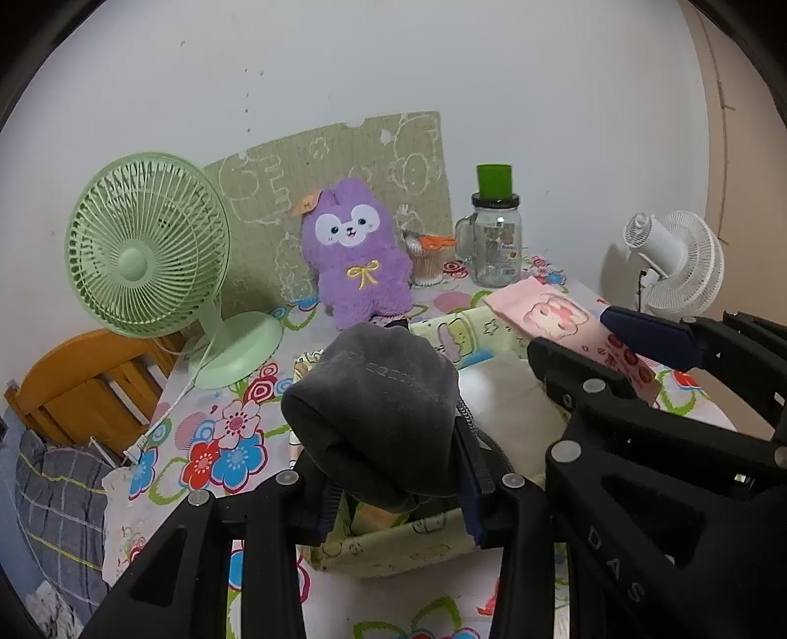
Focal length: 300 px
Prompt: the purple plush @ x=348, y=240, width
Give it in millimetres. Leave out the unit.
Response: 122

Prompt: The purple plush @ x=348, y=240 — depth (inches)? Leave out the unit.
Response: 15.3

